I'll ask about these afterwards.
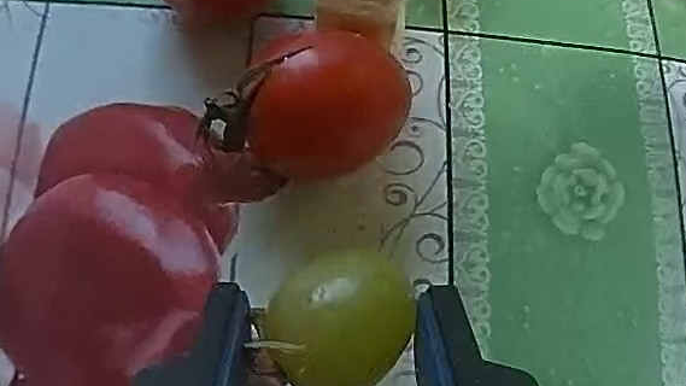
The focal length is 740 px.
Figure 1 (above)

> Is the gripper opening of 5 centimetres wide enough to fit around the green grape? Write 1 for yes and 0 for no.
1
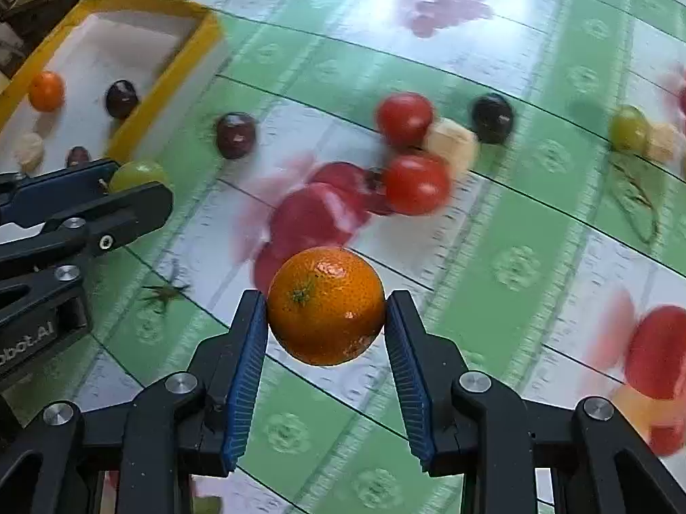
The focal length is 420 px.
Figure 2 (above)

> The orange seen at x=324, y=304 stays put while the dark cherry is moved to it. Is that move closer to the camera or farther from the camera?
closer
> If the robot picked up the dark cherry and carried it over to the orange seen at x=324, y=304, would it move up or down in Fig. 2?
down
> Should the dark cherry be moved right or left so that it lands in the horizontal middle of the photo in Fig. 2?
right
